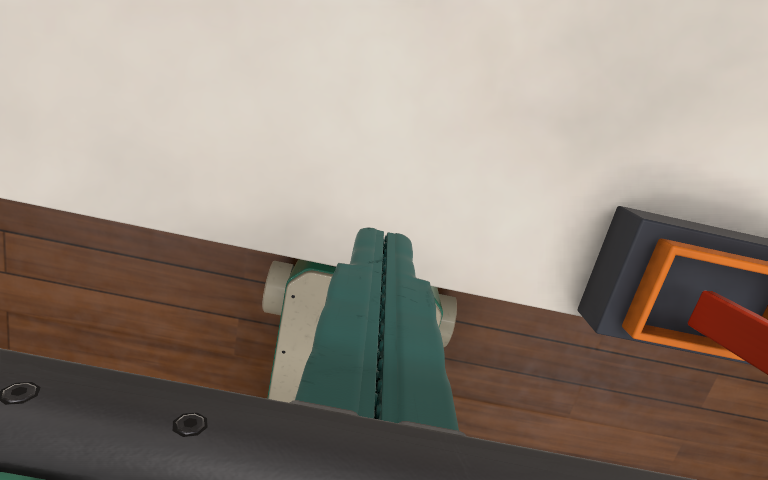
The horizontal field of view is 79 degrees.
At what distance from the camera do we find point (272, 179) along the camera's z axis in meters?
0.347

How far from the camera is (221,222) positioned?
358 millimetres

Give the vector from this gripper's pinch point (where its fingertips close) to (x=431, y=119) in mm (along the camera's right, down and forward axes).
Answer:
(35, -92, 125)

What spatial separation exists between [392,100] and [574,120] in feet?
0.425

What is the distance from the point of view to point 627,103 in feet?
1.078

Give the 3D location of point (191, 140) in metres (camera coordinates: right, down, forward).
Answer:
(-0.139, -0.072, 0.339)

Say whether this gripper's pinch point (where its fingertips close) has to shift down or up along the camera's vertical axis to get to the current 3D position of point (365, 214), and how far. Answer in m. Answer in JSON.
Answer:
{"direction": "up", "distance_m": 0.026}

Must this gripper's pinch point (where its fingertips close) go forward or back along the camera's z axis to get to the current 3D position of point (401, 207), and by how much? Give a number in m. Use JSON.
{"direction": "forward", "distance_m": 0.145}

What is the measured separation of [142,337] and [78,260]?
0.877ft

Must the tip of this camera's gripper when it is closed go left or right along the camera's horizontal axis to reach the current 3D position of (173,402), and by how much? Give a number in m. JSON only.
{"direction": "left", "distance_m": 0.030}

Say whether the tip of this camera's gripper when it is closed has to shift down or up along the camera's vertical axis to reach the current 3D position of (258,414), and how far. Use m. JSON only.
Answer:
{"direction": "down", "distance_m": 0.020}

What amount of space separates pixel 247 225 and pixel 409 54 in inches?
6.77

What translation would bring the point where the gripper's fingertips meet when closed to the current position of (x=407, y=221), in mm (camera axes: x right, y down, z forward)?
(20, -21, 149)

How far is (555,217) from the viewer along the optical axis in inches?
13.99

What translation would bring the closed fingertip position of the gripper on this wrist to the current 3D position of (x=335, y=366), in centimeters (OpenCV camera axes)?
(-0.9, 2.1, -10.3)

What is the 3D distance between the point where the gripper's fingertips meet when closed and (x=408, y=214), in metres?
0.151

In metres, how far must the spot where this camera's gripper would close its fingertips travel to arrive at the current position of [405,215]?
0.151

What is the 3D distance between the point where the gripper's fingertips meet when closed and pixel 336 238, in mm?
158

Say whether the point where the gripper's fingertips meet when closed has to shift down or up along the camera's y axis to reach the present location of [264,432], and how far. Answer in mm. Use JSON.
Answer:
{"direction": "down", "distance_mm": 21}

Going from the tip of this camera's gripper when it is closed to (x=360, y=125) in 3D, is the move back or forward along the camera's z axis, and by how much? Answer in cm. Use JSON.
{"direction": "forward", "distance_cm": 12.6}
